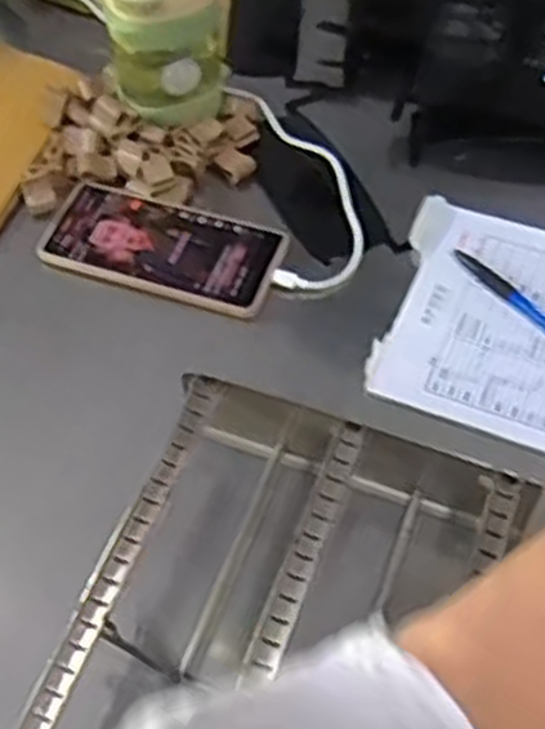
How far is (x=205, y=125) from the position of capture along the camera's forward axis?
752 millimetres

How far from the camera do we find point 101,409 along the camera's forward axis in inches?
26.76

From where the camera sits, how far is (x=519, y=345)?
65.2 centimetres

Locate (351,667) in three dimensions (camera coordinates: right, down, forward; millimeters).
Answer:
(21, 80, 267)

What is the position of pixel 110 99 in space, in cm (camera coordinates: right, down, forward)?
(-12.2, -19.8, 74.6)

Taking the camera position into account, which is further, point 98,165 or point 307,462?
point 98,165

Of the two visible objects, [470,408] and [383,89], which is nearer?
[470,408]

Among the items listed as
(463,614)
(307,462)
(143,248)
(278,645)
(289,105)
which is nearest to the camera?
(463,614)

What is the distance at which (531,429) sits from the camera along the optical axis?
61.2 cm

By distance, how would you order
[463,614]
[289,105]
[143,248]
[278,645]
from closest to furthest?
[463,614] → [278,645] → [143,248] → [289,105]

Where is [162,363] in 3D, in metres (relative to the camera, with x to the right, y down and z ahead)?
(-0.077, -0.001, 0.702)

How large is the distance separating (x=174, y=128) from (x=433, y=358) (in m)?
0.27

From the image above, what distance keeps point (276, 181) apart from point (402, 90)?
17.6 centimetres

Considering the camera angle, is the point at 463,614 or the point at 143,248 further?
the point at 143,248

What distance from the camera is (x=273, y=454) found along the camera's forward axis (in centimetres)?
60.0

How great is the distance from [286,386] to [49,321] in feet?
0.57

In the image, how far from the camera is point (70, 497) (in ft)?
2.11

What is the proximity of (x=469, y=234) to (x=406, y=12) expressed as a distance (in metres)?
0.26

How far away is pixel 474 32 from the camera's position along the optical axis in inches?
32.96

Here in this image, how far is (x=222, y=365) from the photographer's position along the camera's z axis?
2.324ft

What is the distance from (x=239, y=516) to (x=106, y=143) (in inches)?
12.27

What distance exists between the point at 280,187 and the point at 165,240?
0.10 metres

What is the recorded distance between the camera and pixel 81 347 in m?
0.70
